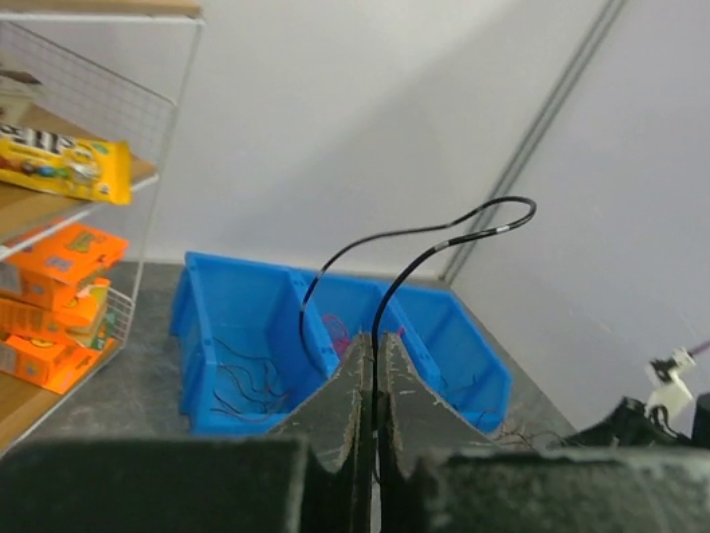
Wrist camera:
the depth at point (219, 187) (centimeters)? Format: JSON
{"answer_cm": 84.5}
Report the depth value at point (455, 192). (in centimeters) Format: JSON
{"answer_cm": 110.8}
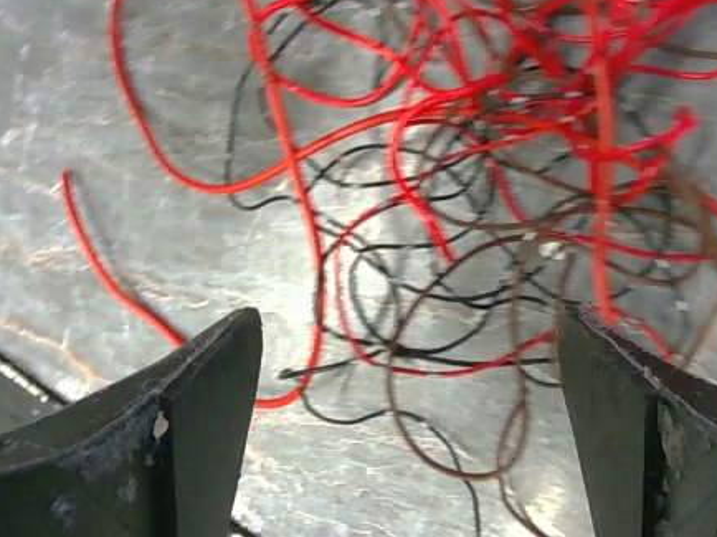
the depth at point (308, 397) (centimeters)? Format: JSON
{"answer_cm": 24.0}
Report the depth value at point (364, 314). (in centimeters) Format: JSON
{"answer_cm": 23.0}
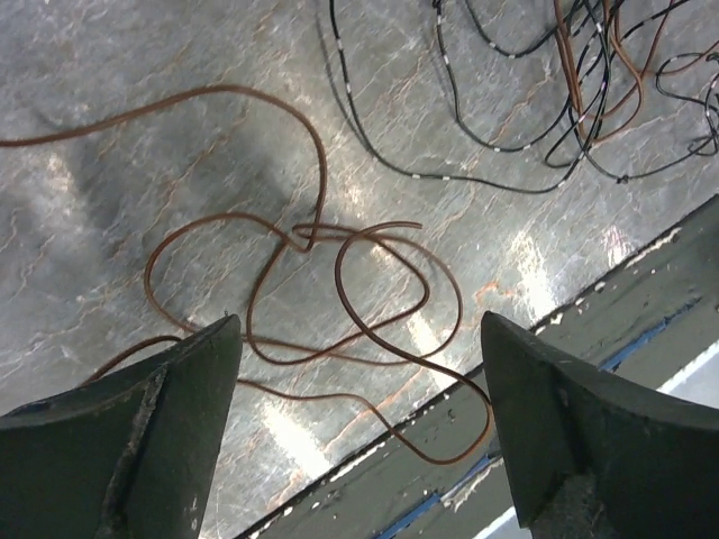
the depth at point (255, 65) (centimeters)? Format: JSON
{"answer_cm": 14.0}
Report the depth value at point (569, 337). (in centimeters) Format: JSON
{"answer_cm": 24.7}
